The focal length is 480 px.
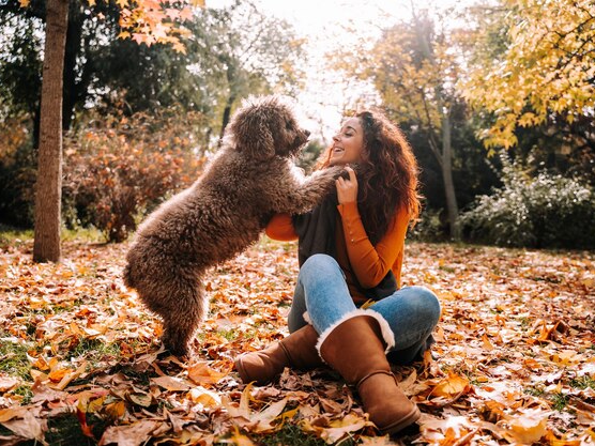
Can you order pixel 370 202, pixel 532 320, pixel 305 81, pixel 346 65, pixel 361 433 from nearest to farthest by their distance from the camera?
pixel 361 433 < pixel 370 202 < pixel 532 320 < pixel 346 65 < pixel 305 81

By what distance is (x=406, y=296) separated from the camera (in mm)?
2376

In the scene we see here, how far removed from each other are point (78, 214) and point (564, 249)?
1084 cm

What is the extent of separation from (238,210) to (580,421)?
1976 millimetres

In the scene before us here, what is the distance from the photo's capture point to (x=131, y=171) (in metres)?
8.69

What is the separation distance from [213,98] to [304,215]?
1548 centimetres

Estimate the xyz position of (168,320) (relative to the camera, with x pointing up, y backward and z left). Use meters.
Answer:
(-0.54, -2.68, 0.71)

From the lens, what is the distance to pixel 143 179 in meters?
8.77

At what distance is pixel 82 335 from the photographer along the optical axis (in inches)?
120

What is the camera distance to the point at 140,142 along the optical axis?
9414 millimetres

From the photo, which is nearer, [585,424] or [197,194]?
[585,424]

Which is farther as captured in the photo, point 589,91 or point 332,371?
point 589,91

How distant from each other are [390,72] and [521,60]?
6377mm

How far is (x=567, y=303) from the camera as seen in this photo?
4709 mm

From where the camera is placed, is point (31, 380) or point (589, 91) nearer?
point (31, 380)

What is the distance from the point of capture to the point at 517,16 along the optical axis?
275 inches

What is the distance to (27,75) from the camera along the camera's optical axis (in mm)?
13762

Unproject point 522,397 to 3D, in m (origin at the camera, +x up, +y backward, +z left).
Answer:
(-0.85, -2.31, -1.10)

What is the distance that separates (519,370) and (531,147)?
1325cm

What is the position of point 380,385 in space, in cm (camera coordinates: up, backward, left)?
(-68, -201, -35)

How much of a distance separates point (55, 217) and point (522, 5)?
657cm

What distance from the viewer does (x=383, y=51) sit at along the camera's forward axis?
12060mm

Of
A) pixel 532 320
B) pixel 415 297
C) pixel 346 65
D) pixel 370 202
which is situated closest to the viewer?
pixel 415 297
